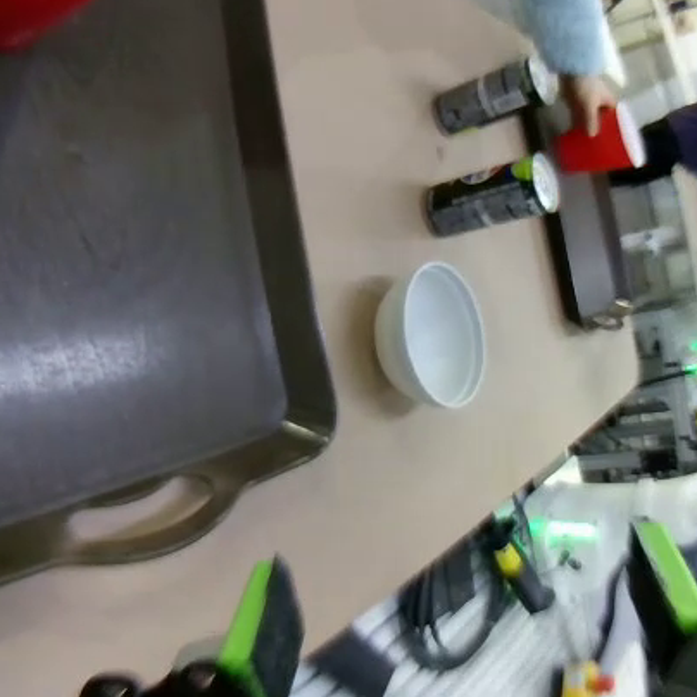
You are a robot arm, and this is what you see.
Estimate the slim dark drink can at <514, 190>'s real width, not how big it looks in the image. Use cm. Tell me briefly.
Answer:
The slim dark drink can at <514, 190>: about 4.7cm.
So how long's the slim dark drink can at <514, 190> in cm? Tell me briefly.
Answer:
About 12.3cm, I think.
